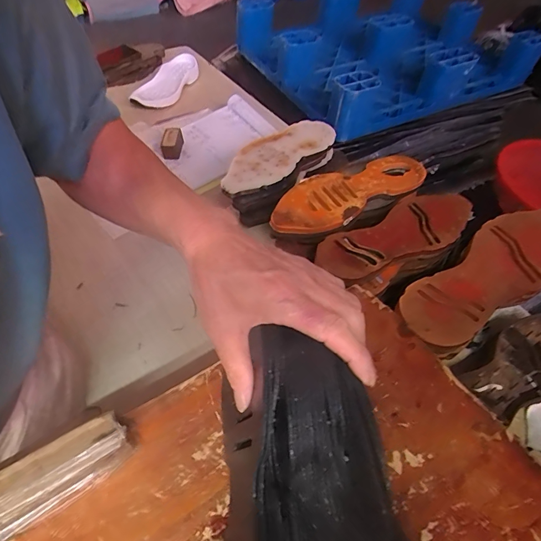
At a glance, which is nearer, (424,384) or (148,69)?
(424,384)

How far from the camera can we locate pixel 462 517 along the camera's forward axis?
0.285m

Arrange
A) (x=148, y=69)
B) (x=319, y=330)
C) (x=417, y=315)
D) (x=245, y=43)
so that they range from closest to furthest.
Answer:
(x=319, y=330) < (x=417, y=315) < (x=148, y=69) < (x=245, y=43)

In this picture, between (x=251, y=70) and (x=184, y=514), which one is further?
(x=251, y=70)

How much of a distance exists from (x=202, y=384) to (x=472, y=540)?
0.785ft

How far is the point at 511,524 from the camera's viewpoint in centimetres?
28.4

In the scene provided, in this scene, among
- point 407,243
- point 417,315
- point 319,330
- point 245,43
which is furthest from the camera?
point 245,43

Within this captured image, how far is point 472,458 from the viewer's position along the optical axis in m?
0.312

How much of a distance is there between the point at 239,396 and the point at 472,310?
0.332 meters

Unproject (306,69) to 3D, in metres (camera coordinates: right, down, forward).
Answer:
(0.119, -0.656, 1.234)

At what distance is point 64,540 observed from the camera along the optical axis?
0.894 ft

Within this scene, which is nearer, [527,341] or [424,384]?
[424,384]

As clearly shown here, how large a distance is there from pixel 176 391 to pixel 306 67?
1208 mm

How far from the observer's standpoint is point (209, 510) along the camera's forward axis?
285 mm

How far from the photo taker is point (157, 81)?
1031mm

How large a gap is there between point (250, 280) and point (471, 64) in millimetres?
1348

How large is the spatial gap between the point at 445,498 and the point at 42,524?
304 millimetres

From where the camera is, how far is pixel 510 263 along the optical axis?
1.714 feet

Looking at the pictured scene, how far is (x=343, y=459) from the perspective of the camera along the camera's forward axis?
0.805 feet

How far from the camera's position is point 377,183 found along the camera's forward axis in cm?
62.3

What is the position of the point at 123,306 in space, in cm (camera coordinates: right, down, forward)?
(-23.9, 5.8, 61.4)

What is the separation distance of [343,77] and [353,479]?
1.044 meters

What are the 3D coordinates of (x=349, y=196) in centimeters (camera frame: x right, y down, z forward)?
(12.6, -11.8, 60.3)
